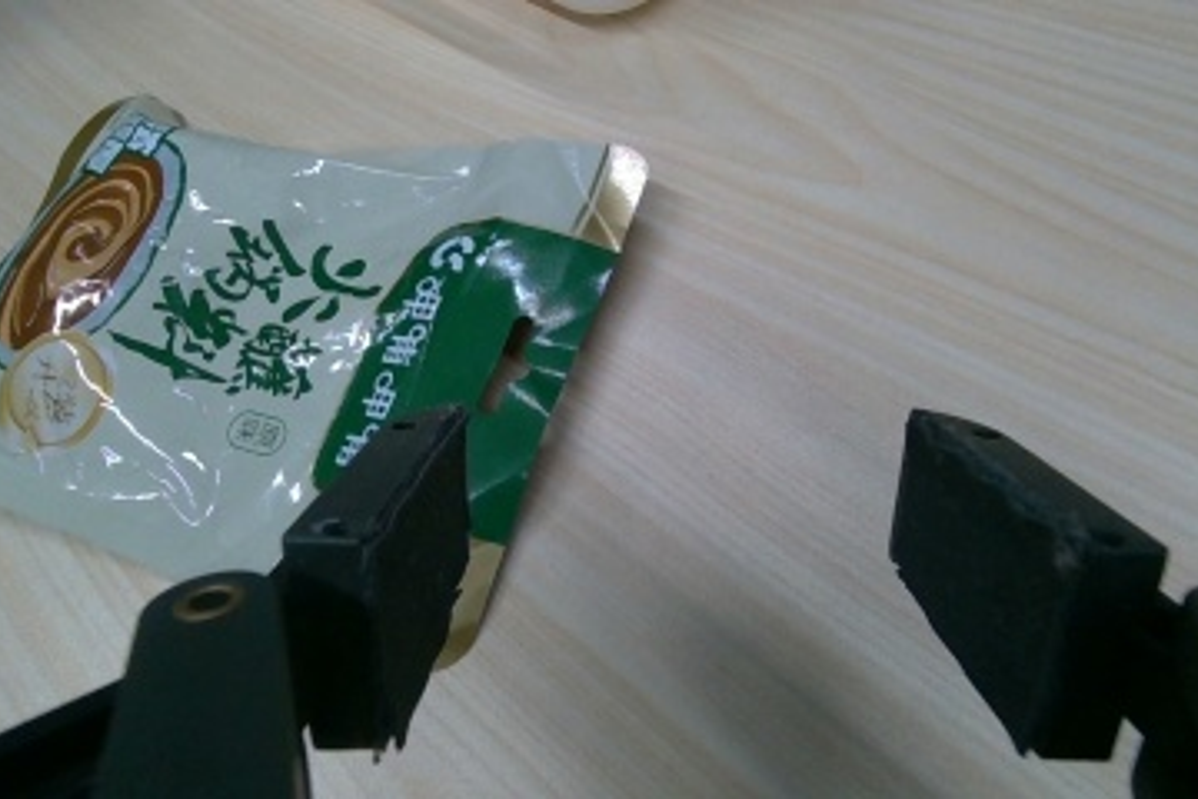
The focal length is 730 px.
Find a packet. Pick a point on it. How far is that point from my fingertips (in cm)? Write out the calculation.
Where the fingertips would meet: pixel (668, 441), depth ≈ 11.2 cm
Packet: pixel (247, 297), depth ≈ 18.1 cm
Ahead = object depth - fingertip depth = 18.1 - 11.2 = 6.9 cm
Right of the fingertips ≈ -10.0 cm
Down from the fingertips ≈ -3.2 cm
Total distance = √(ahead² + right² + down²) = √(6.9² + (-10.0)² + (-3.2)²) = 12.6 cm
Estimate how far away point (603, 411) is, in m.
0.163
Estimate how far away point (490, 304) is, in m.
0.163
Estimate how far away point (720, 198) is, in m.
0.187
